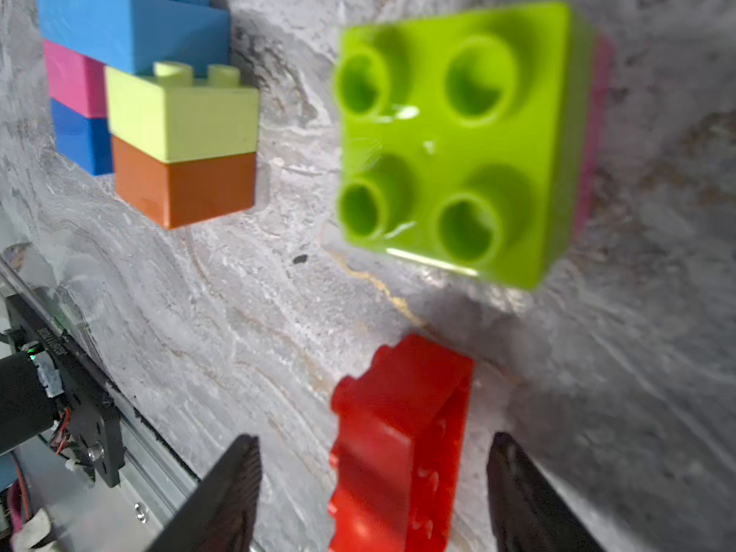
- For pointing straight at the red brick near (403, 405), is the needed shift up or down in the camera frame? Answer in a sentence.
- It has to go up to point at the red brick near (403, 405).
- For alignment with the red brick near (403, 405), what lateral step should the arm take, in m? Tell me briefly.
- Should be 0.005 meters right.
- What's the distance to the red brick near (403, 405) from the camera position, in m? Tell me briefly.
- About 0.087 meters.
